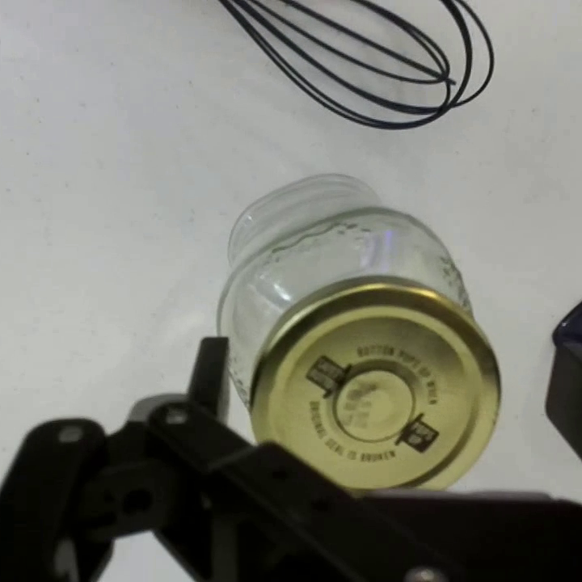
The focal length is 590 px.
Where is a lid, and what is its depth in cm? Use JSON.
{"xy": [377, 381], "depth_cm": 15.6}
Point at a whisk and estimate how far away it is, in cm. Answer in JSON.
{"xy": [290, 29], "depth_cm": 28.7}
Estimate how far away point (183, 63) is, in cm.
29.2
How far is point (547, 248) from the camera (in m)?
0.324
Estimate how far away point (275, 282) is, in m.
0.179
